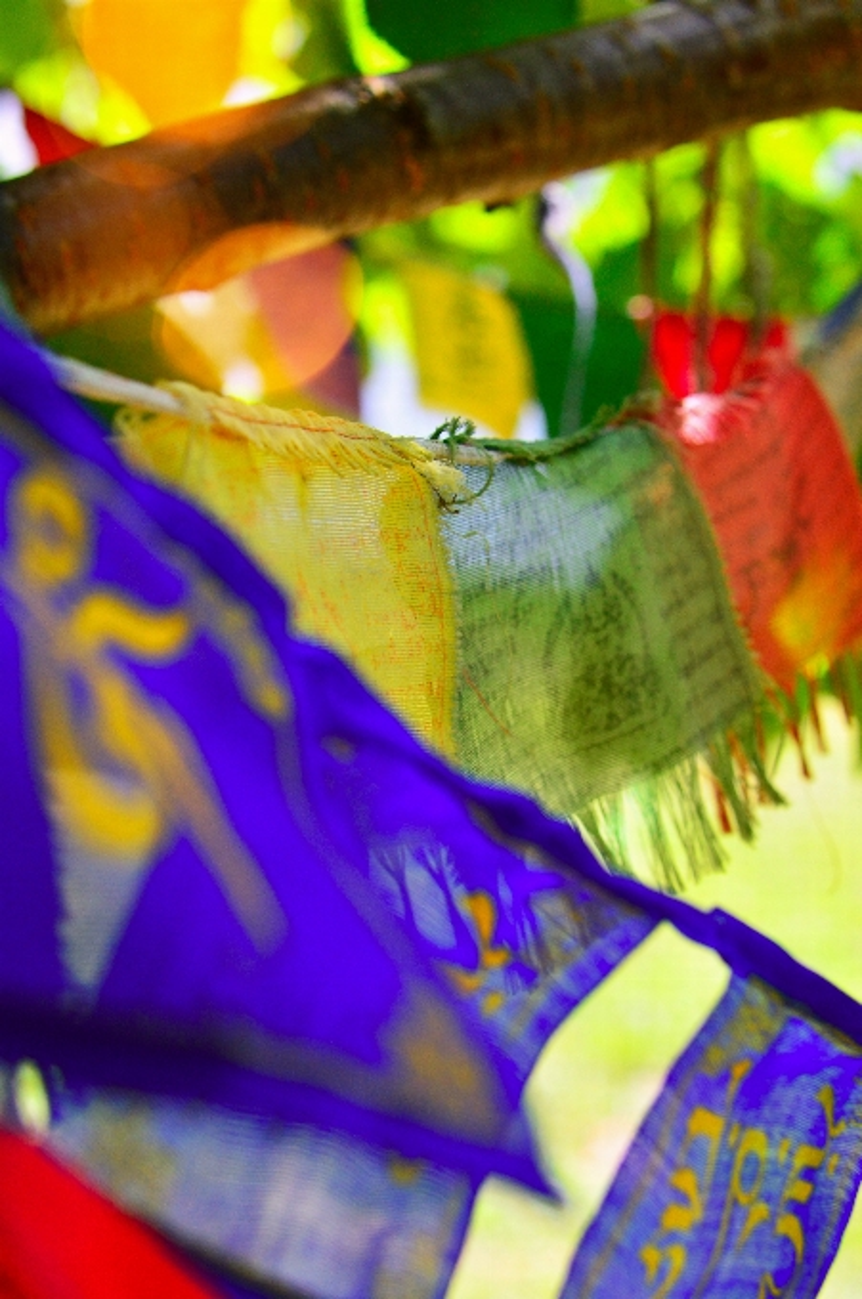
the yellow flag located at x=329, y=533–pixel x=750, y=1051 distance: 20.9cm
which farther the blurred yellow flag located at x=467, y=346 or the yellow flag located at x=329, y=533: the blurred yellow flag
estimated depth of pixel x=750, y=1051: 60.5cm
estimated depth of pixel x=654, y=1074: 59.2cm
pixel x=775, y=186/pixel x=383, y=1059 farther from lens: pixel x=775, y=186
